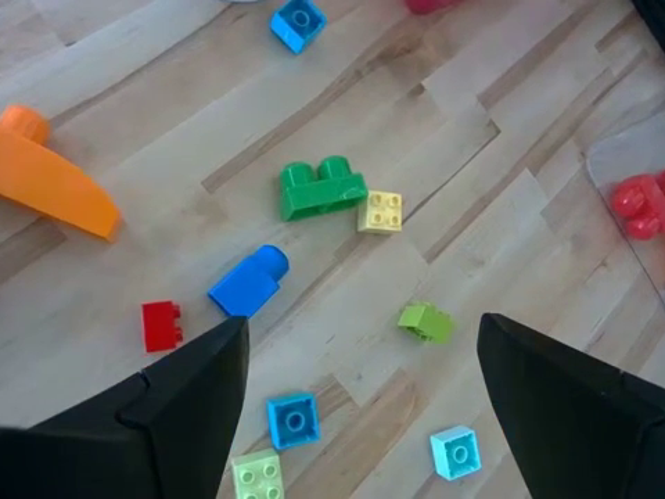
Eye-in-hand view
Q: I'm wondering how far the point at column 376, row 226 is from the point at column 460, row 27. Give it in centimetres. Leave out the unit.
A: 23.5
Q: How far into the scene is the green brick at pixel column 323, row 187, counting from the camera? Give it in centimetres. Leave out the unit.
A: 34.1
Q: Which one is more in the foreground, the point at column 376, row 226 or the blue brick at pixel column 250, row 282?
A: blue brick at pixel column 250, row 282
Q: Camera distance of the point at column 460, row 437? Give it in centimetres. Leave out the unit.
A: 37.0
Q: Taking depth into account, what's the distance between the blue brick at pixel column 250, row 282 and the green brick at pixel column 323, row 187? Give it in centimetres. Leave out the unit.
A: 9.0
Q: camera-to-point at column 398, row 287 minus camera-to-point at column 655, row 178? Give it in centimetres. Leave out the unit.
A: -8.8
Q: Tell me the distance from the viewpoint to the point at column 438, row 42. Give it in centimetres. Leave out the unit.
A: 43.3
